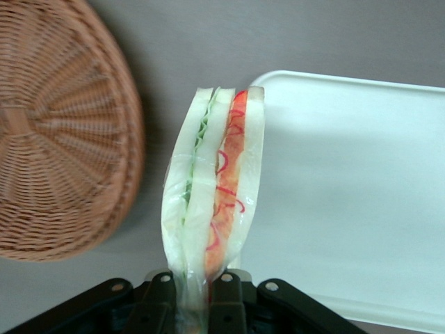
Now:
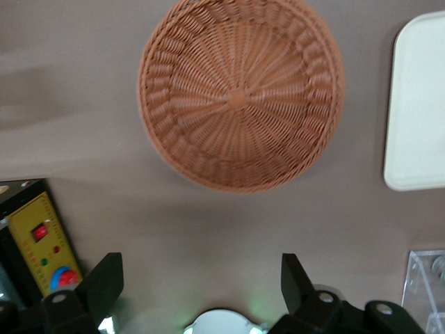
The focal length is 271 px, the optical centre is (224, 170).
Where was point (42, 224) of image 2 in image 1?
out of view
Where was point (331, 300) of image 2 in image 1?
on the gripper
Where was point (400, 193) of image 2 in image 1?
hidden
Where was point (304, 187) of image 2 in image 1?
[123, 259]
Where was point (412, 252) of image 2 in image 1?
out of view
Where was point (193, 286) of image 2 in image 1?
out of view
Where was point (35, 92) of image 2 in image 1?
out of view
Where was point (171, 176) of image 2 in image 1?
out of view
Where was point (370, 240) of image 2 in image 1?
out of view
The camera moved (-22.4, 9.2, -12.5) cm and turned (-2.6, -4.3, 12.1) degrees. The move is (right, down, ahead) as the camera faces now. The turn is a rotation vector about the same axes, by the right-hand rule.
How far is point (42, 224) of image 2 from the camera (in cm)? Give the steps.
In image 1: out of view, so can't triangulate
Depth ≈ 50.6 cm
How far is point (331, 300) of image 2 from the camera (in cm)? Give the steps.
In image 1: it moves with the camera, so can't triangulate
Depth ≈ 10.1 cm
